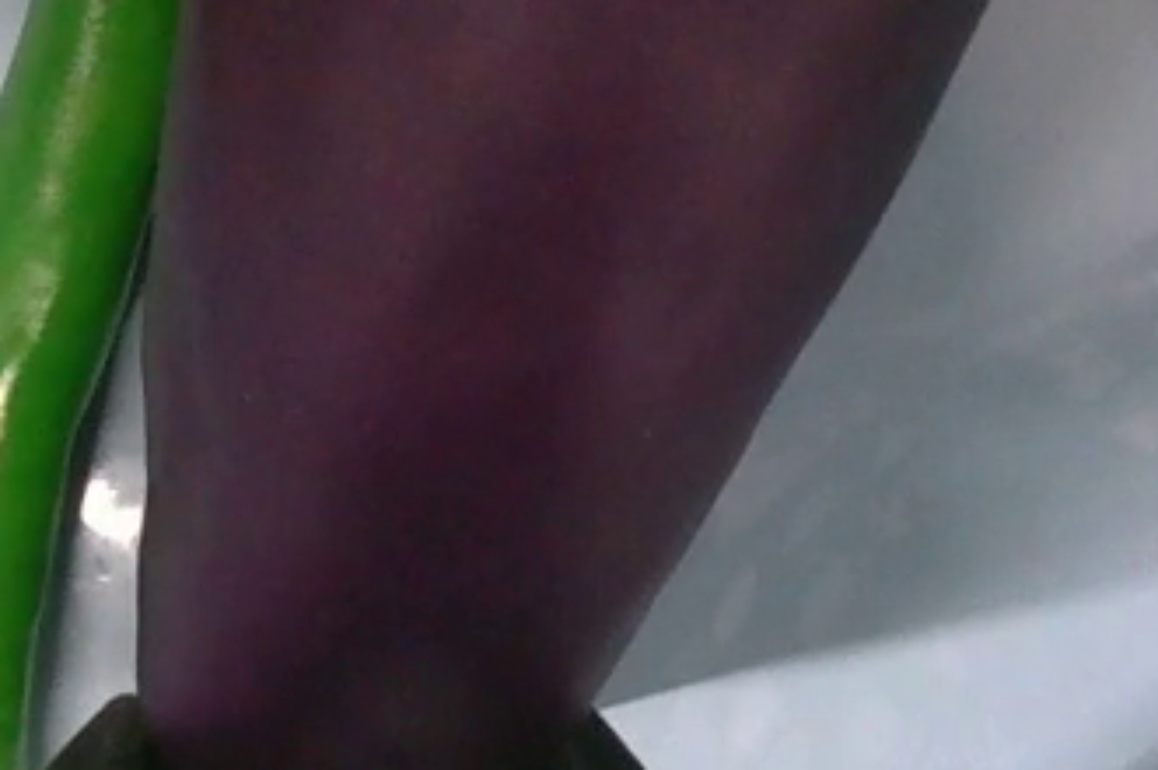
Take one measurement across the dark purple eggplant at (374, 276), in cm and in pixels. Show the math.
Actual span: about 4.3 cm
Opposite edges: (162, 173), (738, 453)
Apparent span = sqrt((738 - 162)^2 + (453 - 173)^2) = 640 px
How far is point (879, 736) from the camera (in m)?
0.157
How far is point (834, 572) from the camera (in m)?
0.148
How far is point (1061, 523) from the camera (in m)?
0.145
